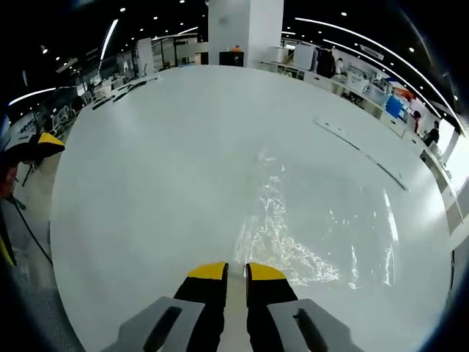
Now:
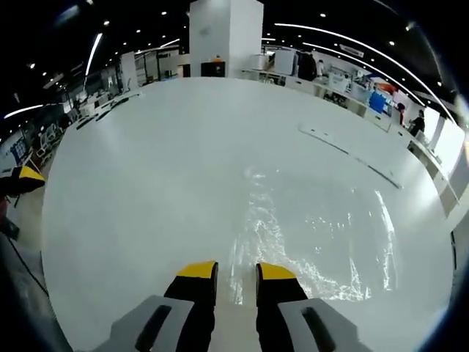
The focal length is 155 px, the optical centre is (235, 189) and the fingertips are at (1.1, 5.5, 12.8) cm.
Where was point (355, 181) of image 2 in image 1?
[364, 177]
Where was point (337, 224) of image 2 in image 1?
[342, 220]
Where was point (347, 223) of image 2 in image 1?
[353, 219]
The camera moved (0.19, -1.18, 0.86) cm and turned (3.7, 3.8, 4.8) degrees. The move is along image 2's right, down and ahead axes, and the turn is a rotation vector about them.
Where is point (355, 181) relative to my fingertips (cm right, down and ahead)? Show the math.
Same point in image 1: (364, 177)
Lens distortion: too large to triangulate
Depth by eye ≈ 21.5 cm
Right of the camera ≈ 21.5 cm
Down from the camera ≈ -1.4 cm
From the fingertips = (right, down, depth) - fingertips = (21.5, -1.4, 21.5) - (1.1, 5.5, 12.8) = (20.4, -6.9, 8.7) cm
Is that point where the fingertips would close? no
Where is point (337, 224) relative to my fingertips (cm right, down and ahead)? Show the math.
Same point in image 1: (342, 220)
Lens distortion: too large to triangulate
Depth by eye ≈ 15.9 cm
Right of the camera ≈ 12.7 cm
Down from the camera ≈ 4.4 cm
From the fingertips = (right, down, depth) - fingertips = (12.7, 4.4, 15.9) - (1.1, 5.5, 12.8) = (11.6, -1.1, 3.1) cm
Is that point where the fingertips would close? no
